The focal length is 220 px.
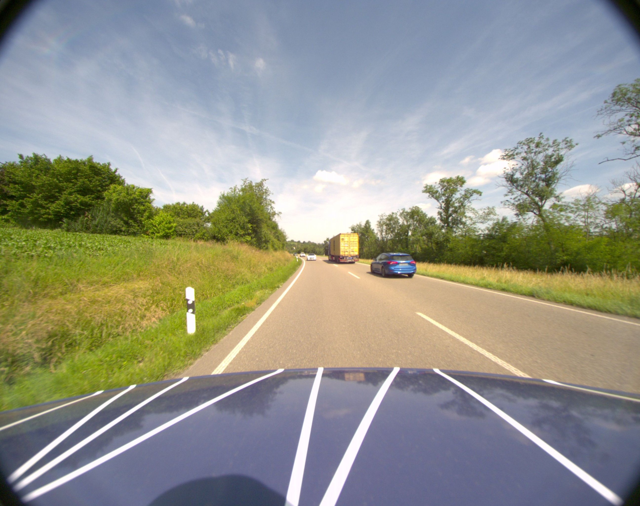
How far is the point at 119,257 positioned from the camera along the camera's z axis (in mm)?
8569

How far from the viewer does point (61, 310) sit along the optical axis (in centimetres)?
440

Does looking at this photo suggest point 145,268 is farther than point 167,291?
Yes

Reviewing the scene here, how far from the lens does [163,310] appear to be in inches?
241

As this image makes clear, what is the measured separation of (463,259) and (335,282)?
4437 centimetres

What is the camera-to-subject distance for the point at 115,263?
26.2 ft

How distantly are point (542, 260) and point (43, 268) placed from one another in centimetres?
4569

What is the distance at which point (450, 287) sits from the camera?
10001mm

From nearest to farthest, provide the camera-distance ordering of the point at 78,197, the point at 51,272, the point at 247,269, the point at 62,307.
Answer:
the point at 62,307
the point at 51,272
the point at 247,269
the point at 78,197

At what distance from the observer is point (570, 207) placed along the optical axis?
2831 cm

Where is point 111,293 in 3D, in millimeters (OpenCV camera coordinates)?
(-5910, 1055, 6331)

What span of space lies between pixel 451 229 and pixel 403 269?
1781 inches

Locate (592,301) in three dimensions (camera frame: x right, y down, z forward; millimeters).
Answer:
(8495, 1447, 7028)

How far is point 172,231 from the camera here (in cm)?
2182

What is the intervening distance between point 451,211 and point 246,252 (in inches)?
2030

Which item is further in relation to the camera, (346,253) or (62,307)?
(346,253)

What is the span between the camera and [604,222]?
35.5 metres

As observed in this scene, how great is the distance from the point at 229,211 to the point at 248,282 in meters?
16.4

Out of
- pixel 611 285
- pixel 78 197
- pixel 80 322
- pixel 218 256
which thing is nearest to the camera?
pixel 80 322

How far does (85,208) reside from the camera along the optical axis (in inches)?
802

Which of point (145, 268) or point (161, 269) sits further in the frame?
point (145, 268)

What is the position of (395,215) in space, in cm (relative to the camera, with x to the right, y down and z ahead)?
(2252, -1211, 6806)

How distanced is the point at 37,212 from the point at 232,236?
15.2m
